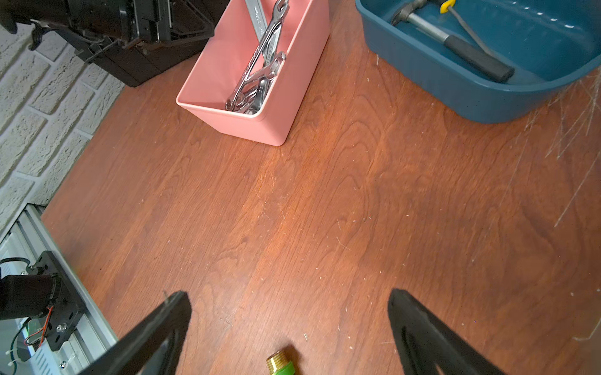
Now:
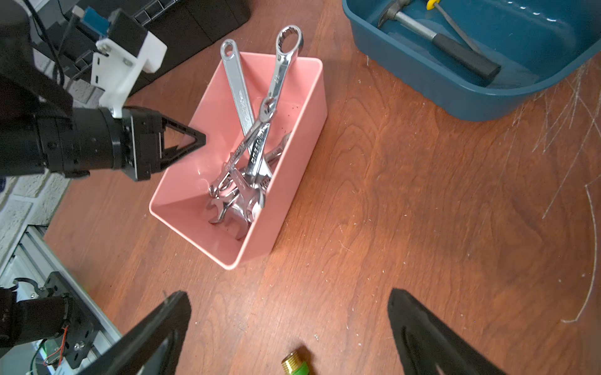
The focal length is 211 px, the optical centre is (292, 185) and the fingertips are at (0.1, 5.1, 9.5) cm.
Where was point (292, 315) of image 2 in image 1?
[282, 311]
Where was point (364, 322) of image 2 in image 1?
[357, 324]
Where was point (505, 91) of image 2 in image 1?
[520, 87]
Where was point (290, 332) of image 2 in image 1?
[278, 330]
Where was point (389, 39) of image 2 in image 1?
[400, 34]
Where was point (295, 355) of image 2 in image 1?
[282, 354]
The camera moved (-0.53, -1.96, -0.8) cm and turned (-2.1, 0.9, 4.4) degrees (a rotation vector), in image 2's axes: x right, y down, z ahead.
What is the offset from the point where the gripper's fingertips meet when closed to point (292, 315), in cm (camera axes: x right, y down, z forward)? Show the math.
Match in image 1: (282, 311)
Lens distortion: small, but non-square pixels can throw off triangulation
Depth ≈ 25.4 cm
Right of the camera ≈ 0.0 cm
Down from the camera ≈ 14.7 cm
Offset = (right, down, depth) − fingertips = (0.0, 14.7, 25.4) − (0.1, 5.1, 9.5) = (-0.1, 9.6, 15.9) cm
Would the fingertips close on that exact spot? no
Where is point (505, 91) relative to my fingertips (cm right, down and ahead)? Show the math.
Match in image 1: (520, 87)
Lens distortion: small
With the camera's turn undone = (520, 87) rotated by (2.1, -0.9, -4.4) degrees = (509, 62)
Disparity in y = 62 − 91 = -29 px
Pixels from centre = 62 − 185 = -123 px
Depth = (focal length × move down − pixels from centre × move ahead) / disparity = (211 × (-1.96) − (-123) × (-0.8)) / (-29) = (-413.56 − 98.4) / (-29) = -511.96 / (-29) = 17.7 cm
Right of the camera ≈ 17.9 cm
Down from the camera ≈ -7.4 cm
Offset = (right, down, depth) − fingertips = (17.9, -7.4, 17.7) − (0.1, 5.1, 9.5) = (17.8, -12.5, 8.2) cm
Would the fingertips close on that exact spot? no
